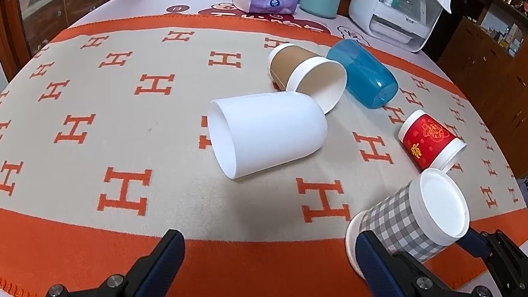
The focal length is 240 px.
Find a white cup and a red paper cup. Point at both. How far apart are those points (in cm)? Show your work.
White cup: pixel (256, 133), depth ≈ 16.6 cm
Red paper cup: pixel (428, 141), depth ≈ 22.6 cm
Difference across the image ≈ 19.6 cm
Depth difference = 22.6 − 16.6 = 6.0 cm
Total distance = √(difference across the image² + depth difference²) = √(19.6² + 6.0²) = 20.5 cm
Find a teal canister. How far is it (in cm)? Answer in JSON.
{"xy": [320, 0], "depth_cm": 51.2}
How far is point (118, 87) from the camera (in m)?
0.239
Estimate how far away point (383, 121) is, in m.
0.299
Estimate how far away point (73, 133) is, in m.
0.188
